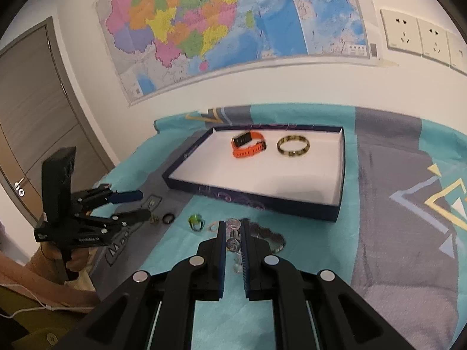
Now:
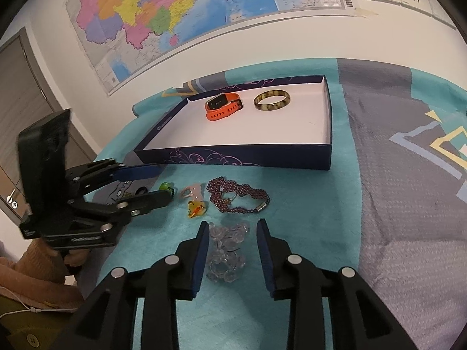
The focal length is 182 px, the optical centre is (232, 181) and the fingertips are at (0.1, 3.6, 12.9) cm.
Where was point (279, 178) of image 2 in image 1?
[294, 225]
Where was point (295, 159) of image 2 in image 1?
[309, 212]
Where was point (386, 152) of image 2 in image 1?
[384, 209]
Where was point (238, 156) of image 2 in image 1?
[262, 202]
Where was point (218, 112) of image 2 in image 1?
[244, 151]
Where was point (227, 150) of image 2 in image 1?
[253, 196]
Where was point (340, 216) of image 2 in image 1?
[337, 262]
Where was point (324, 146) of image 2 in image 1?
[333, 206]
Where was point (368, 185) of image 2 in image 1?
[364, 238]
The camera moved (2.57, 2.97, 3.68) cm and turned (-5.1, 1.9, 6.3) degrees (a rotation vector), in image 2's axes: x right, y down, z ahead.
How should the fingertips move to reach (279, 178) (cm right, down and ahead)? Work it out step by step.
In image 1: (294, 225)
Lens distortion: too large to triangulate
Depth by eye ≈ 17.4 cm
Right of the camera = (x − centre x) × depth ÷ focal length = (279 − 232) × 17.4 ÷ 182 = 4.5 cm
Down from the camera = (y − centre y) × depth ÷ focal length = (178 − 181) × 17.4 ÷ 182 = -0.3 cm
From the fingertips = (right, down, depth) − fingertips = (4.5, -0.3, 17.4) − (0.1, 3.6, 12.9) = (4.4, -3.9, 4.5) cm
Between the fingers? no
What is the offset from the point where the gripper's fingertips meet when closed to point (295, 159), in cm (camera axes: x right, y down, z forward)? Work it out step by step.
In image 1: (309, 212)
Lens distortion: too large to triangulate
Depth by eye ≈ 16.4 cm
Right of the camera ≈ 6.0 cm
Down from the camera ≈ -2.1 cm
From the fingertips = (right, down, depth) − fingertips = (6.0, -2.1, 16.4) − (0.1, 3.6, 12.9) = (5.9, -5.7, 3.5) cm
Between the fingers? no
